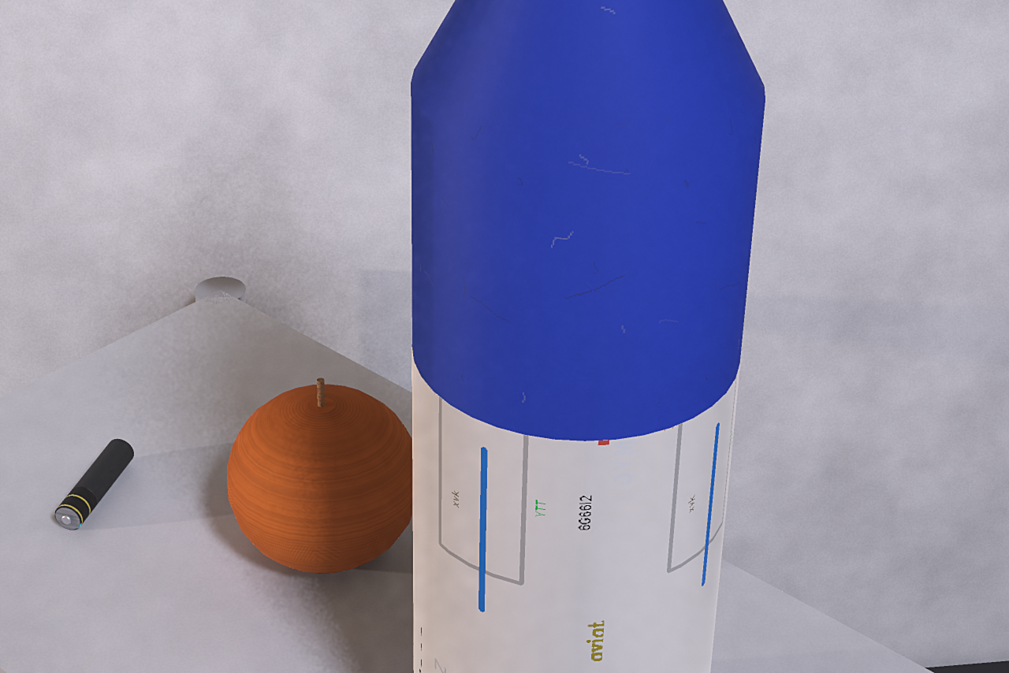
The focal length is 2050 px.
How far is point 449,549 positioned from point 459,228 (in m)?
0.10

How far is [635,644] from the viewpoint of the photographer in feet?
1.82

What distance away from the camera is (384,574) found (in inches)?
28.05

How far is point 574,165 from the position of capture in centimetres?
47.3

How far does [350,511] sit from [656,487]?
0.578 feet

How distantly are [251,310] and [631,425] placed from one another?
1.220ft

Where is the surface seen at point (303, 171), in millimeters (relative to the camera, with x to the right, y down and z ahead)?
(-86, -71, 876)

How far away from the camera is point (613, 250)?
0.49 meters

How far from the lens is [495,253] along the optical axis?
492 mm

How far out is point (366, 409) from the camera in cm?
69.4

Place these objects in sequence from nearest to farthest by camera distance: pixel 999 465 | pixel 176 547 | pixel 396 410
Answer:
pixel 176 547 < pixel 396 410 < pixel 999 465

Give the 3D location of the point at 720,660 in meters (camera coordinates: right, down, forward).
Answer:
(0.072, 0.107, 0.678)

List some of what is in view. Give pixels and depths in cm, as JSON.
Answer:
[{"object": "battery", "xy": [94, 485], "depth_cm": 73.7}]

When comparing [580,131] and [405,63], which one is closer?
[580,131]

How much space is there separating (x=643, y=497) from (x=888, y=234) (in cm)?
44.0

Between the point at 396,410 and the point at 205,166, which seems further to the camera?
the point at 205,166

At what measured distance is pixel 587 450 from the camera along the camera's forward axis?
1.693ft

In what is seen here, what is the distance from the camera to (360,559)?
69.4 cm
